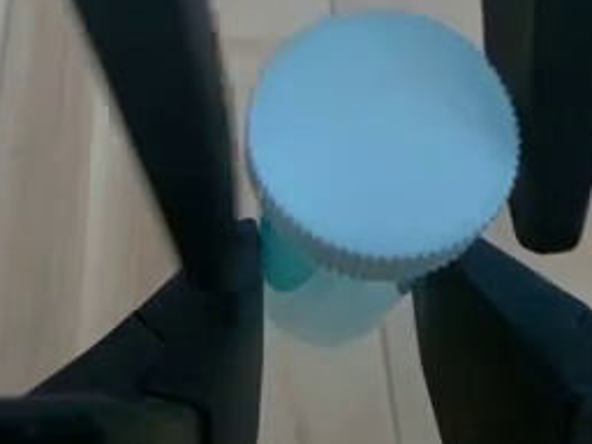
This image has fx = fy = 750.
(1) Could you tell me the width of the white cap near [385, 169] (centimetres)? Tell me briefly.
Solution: The width of the white cap near [385, 169] is 2.7 cm.
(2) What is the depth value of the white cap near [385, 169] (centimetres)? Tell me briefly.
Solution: Seen from the camera, the white cap near [385, 169] lies at a depth of 7.1 cm.
